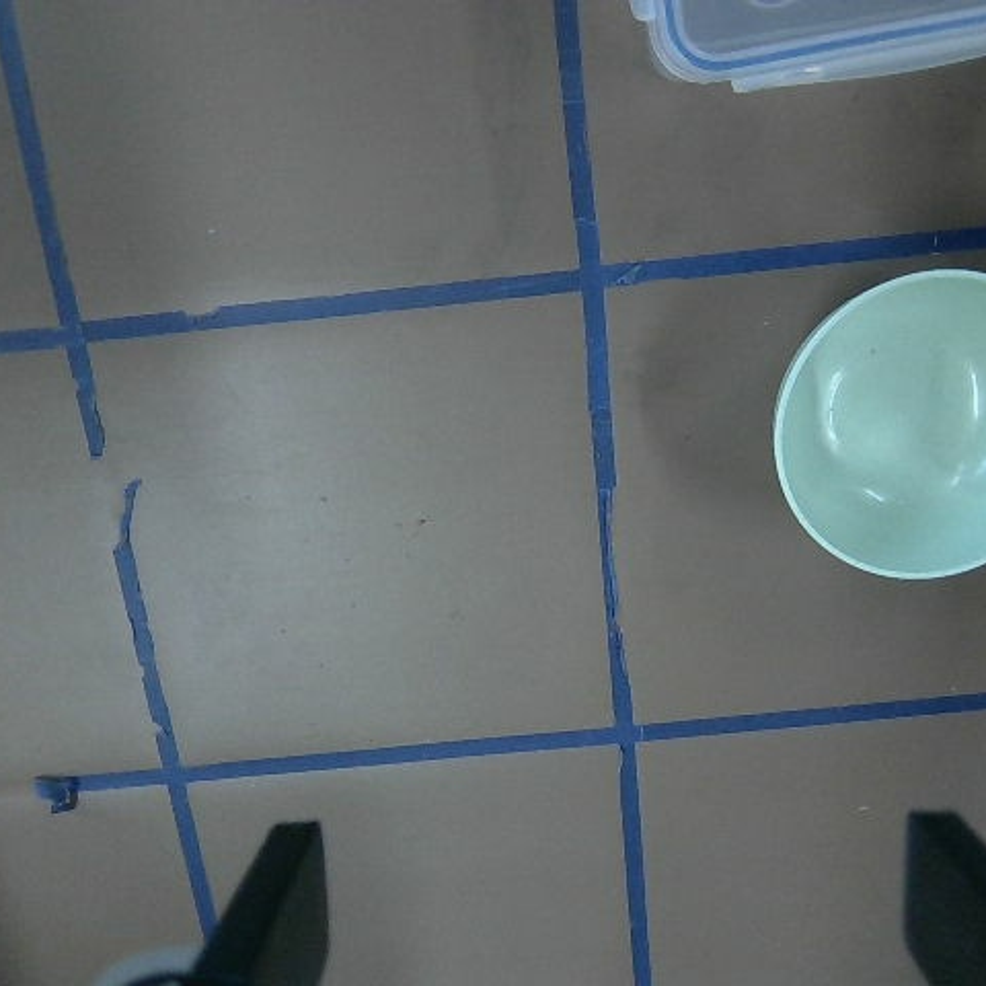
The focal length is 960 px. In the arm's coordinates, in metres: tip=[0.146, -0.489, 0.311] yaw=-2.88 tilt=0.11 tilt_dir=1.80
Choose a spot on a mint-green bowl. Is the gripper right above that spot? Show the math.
Mint-green bowl: at (933, 405)
Going straight down, the gripper lands at: (565, 469)
Error right in the picture: about 0.177 m
Error up in the picture: about 0.029 m
Picture right, in the arm's axes = (cos(yaw), sin(yaw)) = (cos(-2.88), sin(-2.88)) = (-0.966, -0.259)
Picture up, in the arm's axes = (-sin(yaw), cos(yaw)) = (0.259, -0.966)
Move = error right * picture right + error up * picture up = 0.177 * (-0.966, -0.259) + 0.029 * (0.259, -0.966) = (-0.163, -0.074) m
Target = tip + move = (0.146, -0.489) + (-0.163, -0.074) = (-0.017, -0.563) m
Distance to move = sqrt((-0.163)^2 + (-0.074)^2) = 0.179 m
Lined up (within 0.02 m)? 0.179 >= 0.02, so no
